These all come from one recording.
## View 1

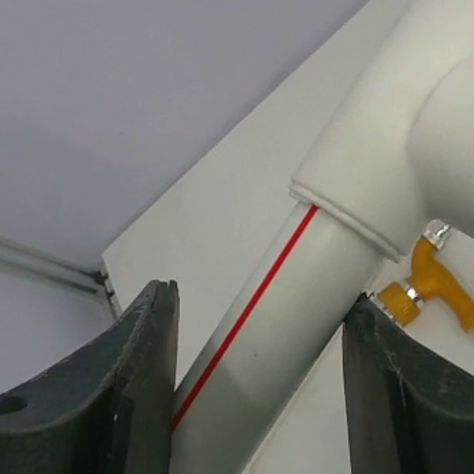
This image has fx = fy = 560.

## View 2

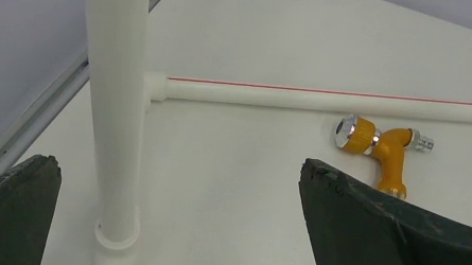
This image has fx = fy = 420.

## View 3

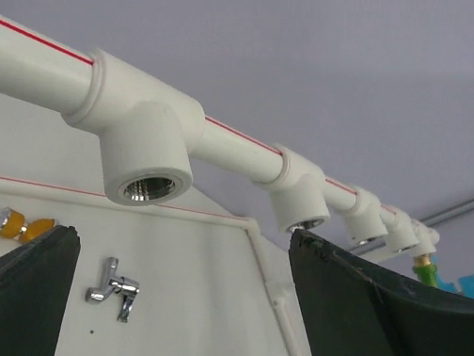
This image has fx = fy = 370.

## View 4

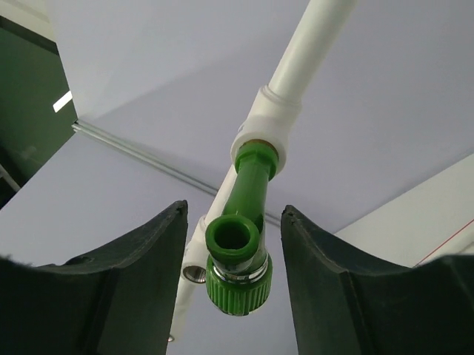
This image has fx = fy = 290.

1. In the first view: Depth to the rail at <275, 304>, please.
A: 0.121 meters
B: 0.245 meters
A
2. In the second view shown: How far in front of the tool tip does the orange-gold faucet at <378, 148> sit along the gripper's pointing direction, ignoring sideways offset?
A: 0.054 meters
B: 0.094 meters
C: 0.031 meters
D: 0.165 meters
D
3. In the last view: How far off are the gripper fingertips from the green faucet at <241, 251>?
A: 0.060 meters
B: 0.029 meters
B
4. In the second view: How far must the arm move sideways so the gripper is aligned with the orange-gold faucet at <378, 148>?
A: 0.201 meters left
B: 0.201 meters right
B
